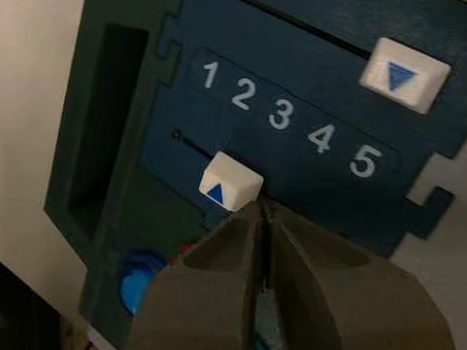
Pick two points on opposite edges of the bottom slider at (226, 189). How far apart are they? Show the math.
Real size ≈ 1.5 cm
Opposite edges: (217, 203), (242, 165)
Size in pixels = √((242 − 217)² + (203 − 165)²) = 45 px
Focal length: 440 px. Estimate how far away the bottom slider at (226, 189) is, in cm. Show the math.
Depth = focal length × real size / size in pixels = 440 × 1.5 / 45 = 14.7 cm
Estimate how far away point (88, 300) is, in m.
0.215
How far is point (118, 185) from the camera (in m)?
0.188
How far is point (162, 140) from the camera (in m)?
0.170
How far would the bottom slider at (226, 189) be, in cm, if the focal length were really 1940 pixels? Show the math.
Depth = focal length × real size / size in pixels = 1940 × 1.5 / 45 = 64.7 cm
